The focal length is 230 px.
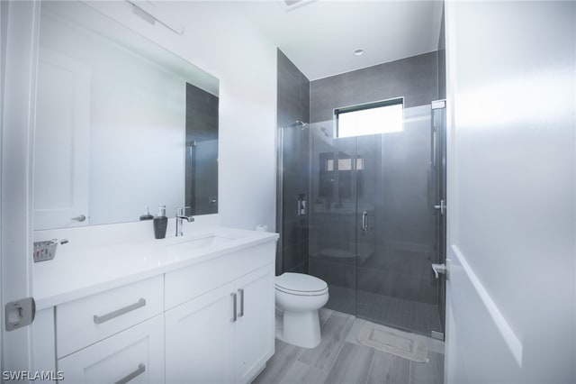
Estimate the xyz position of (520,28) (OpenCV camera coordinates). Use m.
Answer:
(0.34, -0.24, 0.34)

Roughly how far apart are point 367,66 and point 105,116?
2.66 m

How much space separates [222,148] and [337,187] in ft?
4.67

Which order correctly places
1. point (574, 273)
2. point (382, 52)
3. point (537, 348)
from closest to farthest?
1. point (574, 273)
2. point (537, 348)
3. point (382, 52)

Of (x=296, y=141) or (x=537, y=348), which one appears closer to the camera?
(x=537, y=348)

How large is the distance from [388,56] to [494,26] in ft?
8.21

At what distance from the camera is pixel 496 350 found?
394 millimetres

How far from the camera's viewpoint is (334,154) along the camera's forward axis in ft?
8.78

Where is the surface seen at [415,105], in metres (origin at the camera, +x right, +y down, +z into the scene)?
(1.38, -0.93, 2.49)

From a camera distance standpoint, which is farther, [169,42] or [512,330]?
[169,42]

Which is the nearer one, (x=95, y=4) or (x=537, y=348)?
(x=537, y=348)

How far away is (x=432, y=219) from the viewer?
225 cm

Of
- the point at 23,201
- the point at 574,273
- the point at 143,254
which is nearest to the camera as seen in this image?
the point at 574,273

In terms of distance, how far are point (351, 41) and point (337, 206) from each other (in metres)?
1.71

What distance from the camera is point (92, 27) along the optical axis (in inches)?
43.4

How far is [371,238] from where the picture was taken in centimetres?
249

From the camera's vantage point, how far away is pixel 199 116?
161 cm

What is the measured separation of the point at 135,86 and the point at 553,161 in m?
1.64

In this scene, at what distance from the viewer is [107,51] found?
1.17 m

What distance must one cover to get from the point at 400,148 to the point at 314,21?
1.46 meters

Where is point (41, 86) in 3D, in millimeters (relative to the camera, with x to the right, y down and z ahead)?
(-1013, -435, 946)

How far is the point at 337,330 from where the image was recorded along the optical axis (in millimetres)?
2010

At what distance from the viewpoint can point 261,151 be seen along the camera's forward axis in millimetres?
2182
